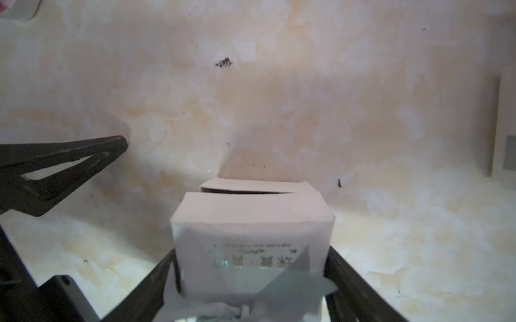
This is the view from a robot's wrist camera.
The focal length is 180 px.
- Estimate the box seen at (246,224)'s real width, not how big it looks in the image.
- 69 millimetres
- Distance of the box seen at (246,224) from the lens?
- 78 millimetres
